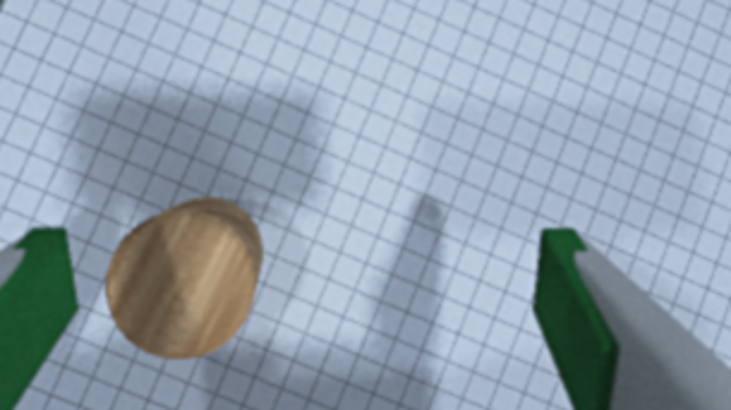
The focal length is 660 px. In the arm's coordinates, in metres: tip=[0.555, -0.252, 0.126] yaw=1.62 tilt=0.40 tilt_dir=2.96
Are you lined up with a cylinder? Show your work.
Cylinder: pixel (185, 279)
Going straight down, the gripper lands at: (298, 221)
Gap right in the picture ≈ -0.028 m
Gap up in the picture ≈ -0.009 m
Picture right, in the arm's axes = (cos(yaw), sin(yaw)) = (cos(1.62), sin(1.62)) = (-0.049, 0.999)
Picture up, in the arm's axes = (-sin(yaw), cos(yaw)) = (-0.999, -0.049)
Move = gap right * picture right + gap up * picture up = -0.028 * (-0.049, 0.999) + (-0.009) * (-0.999, -0.049) = (0.010, -0.028) m
New position = tip + move = (0.555, -0.252) + (0.010, -0.028) = (0.565, -0.280) m
Distance to move = sqrt(0.010^2 + (-0.028)^2) = 0.030 m
Lined up (within 0.02 m)? 0.030 >= 0.02, so no
